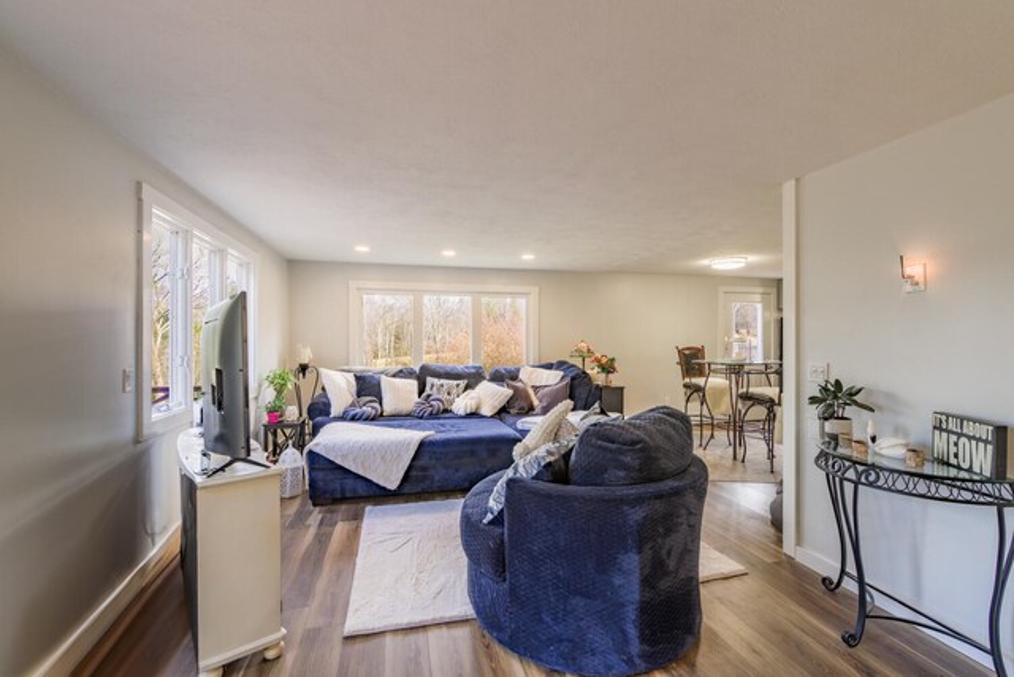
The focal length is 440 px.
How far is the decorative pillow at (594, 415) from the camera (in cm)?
259.4
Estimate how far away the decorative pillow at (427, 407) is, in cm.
475.4
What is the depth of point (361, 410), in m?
4.47
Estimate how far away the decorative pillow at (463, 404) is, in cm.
481.6
